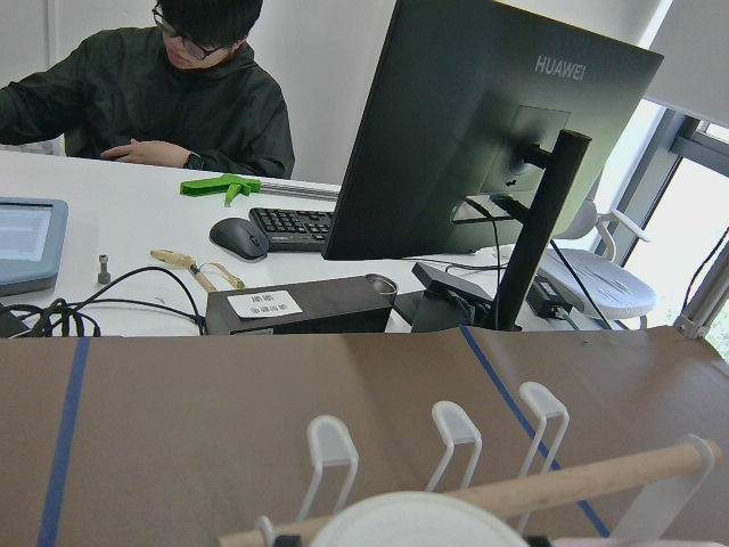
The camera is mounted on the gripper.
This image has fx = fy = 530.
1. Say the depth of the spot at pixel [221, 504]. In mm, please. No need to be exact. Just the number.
365
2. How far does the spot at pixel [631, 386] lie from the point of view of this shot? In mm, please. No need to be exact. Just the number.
616
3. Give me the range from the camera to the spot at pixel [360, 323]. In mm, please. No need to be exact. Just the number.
688
